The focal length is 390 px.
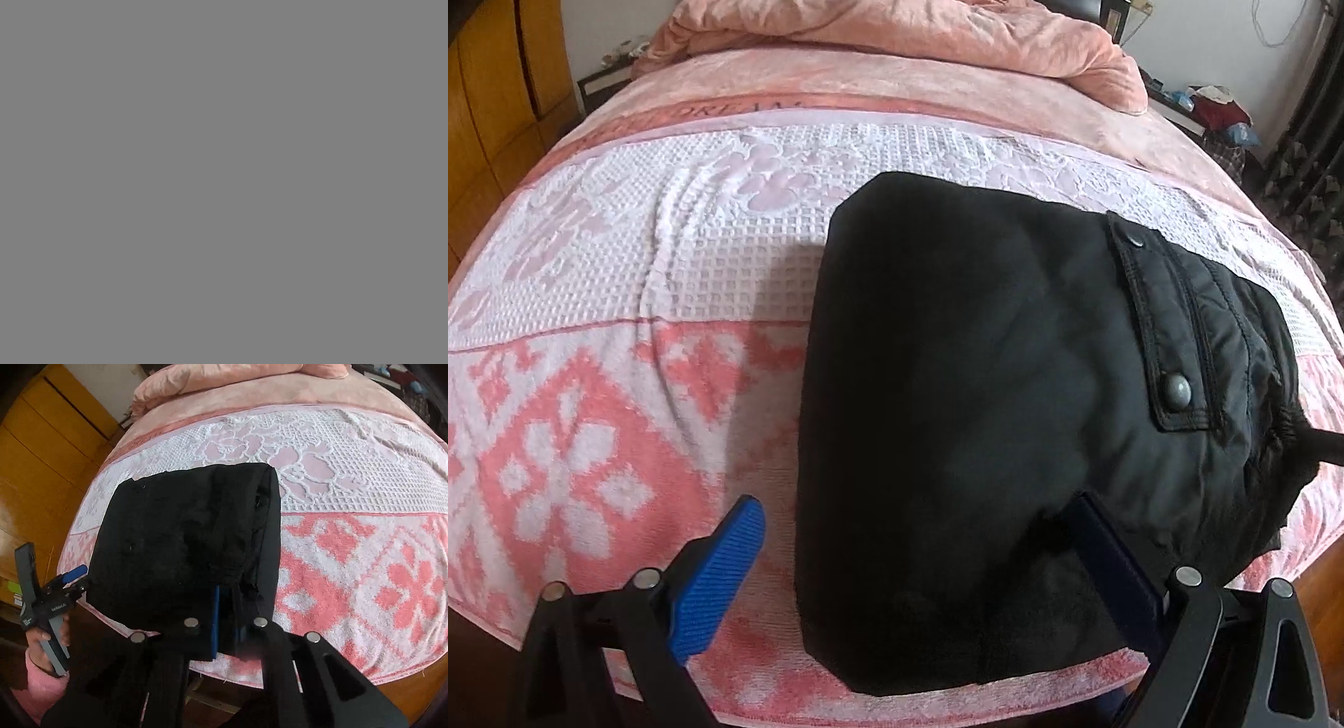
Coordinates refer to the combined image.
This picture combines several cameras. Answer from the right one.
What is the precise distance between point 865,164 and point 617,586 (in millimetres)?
395

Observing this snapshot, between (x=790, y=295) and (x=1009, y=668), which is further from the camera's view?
(x=790, y=295)

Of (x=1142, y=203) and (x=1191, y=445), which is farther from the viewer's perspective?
(x=1142, y=203)

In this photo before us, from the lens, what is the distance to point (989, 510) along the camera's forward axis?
0.354ft

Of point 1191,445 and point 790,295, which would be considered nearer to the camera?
point 1191,445

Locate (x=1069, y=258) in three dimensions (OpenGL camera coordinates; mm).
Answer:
(78, 49, -157)

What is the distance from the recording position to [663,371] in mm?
206

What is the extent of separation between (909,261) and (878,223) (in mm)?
35

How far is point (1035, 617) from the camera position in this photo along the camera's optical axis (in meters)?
0.095

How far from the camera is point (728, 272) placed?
25.4cm

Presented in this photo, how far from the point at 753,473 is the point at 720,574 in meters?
0.109

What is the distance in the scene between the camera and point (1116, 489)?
0.112 meters

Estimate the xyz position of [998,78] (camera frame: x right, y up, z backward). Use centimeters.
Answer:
(20.9, 62.6, -64.2)

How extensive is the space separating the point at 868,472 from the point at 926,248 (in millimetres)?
95

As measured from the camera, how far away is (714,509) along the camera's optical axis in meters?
0.172

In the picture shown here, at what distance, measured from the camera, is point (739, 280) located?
251 millimetres

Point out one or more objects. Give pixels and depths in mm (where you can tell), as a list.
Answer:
- cluttered nightstand [1210,105]
- black pants [980,399]: 124 mm
- crumpled pink duvet [892,23]

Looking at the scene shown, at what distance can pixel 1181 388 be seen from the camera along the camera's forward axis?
0.416 feet
